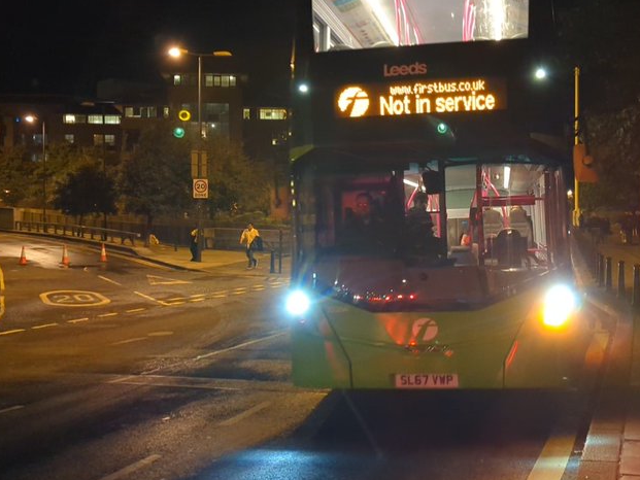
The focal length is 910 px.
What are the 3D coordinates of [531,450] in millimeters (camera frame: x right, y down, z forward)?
(1825, 1819, 7758)

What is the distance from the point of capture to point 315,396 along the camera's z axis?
10374 millimetres

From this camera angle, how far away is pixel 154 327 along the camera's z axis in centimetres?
1754

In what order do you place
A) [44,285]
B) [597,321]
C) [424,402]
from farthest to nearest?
1. [44,285]
2. [597,321]
3. [424,402]

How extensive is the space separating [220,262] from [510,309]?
29.3 metres

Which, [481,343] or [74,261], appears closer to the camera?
[481,343]

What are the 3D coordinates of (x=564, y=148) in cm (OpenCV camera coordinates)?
(248, -92, 904)

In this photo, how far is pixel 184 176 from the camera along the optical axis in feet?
171

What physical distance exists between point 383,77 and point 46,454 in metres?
4.61

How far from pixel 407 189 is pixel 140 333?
908 cm

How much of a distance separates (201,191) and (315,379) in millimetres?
26550

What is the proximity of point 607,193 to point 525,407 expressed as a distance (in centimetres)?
4407

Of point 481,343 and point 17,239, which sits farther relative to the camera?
point 17,239

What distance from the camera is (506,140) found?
337 inches

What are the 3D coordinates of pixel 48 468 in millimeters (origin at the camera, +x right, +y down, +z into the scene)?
(-2175, 1837, 7492)

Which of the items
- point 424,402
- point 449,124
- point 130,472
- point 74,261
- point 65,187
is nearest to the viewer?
point 130,472

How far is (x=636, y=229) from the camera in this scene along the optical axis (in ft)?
164

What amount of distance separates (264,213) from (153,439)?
49650 mm

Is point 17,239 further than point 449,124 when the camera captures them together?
Yes

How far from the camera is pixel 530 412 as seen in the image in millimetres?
9479

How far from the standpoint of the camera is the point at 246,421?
356 inches

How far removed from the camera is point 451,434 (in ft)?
28.0

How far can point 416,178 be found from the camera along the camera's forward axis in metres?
8.75
